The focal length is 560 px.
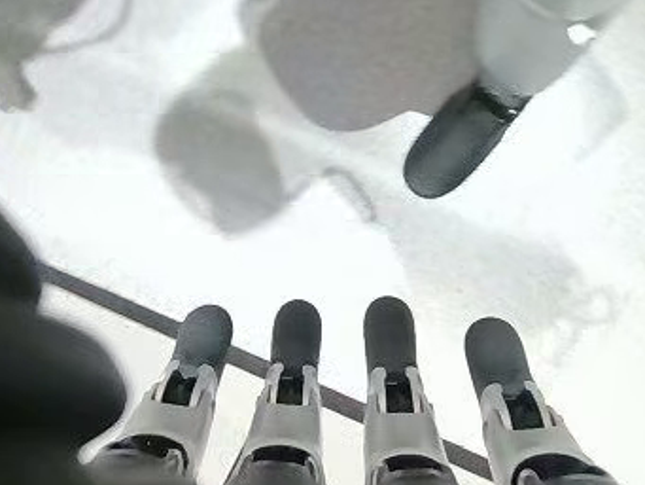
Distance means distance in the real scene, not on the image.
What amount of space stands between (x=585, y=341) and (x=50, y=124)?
607mm

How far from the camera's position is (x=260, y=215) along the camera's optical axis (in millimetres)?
605

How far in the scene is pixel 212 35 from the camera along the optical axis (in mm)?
590

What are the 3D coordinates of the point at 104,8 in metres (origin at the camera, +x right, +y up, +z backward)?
(-0.218, 0.230, -0.595)

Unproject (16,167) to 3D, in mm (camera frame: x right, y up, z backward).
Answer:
(-336, 81, -620)

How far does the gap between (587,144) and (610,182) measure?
1.69 inches

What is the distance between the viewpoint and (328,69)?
1.918 feet

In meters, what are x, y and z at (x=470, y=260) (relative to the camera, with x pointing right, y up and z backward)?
(0.151, -0.020, -0.593)

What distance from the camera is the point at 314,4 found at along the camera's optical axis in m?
0.580

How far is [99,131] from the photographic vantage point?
2.000 feet

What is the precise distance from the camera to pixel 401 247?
23.51 inches

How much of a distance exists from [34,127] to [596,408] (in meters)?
0.668

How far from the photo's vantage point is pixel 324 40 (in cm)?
58.3

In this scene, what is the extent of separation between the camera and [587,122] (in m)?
0.573

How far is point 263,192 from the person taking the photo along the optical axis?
603 mm

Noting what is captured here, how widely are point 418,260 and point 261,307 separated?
0.576ft

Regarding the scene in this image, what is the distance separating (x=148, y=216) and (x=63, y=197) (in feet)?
0.321

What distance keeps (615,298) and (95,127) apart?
0.564 meters
